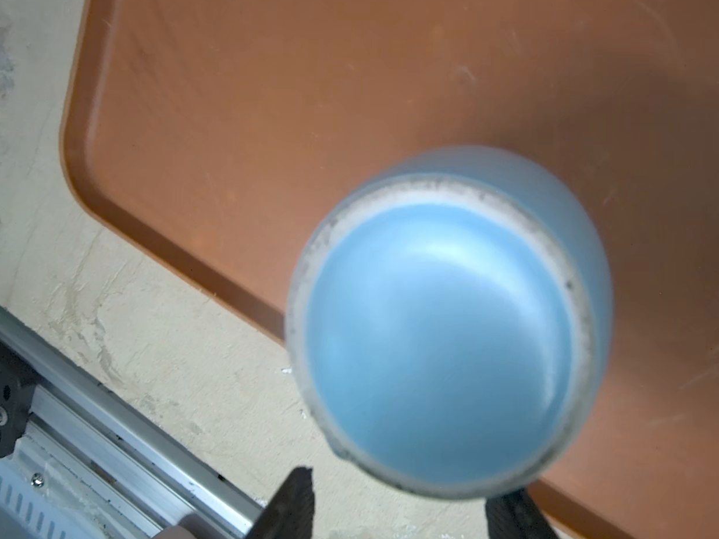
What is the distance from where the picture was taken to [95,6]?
0.21 metres

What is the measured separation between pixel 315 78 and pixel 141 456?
0.785 feet

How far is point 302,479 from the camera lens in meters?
0.09

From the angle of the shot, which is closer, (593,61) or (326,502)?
(593,61)

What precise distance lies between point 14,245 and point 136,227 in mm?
113

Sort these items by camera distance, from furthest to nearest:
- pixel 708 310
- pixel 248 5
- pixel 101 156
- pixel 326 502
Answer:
pixel 101 156, pixel 326 502, pixel 248 5, pixel 708 310

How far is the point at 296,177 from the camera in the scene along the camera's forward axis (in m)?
0.19

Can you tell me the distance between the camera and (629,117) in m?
0.14

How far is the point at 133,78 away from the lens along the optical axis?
221mm

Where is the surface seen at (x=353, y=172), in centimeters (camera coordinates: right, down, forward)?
(-0.1, -4.1, 18.1)

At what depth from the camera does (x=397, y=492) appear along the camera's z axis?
0.20 metres

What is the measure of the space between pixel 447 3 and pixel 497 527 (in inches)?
6.69

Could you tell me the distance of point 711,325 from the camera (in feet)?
0.44

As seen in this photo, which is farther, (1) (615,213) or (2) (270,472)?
(2) (270,472)

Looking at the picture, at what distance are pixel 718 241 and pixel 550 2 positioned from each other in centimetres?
10.4

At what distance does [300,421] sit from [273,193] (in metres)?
0.11

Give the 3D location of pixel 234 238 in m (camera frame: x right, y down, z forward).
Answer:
(-0.063, -0.015, 0.211)

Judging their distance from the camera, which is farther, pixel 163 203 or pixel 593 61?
pixel 163 203

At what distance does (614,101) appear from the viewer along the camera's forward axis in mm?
137

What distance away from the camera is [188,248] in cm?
22.4

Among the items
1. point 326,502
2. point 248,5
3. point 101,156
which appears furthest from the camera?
point 101,156

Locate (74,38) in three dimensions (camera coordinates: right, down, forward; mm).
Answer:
(-157, -121, 238)

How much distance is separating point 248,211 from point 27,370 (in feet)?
0.68
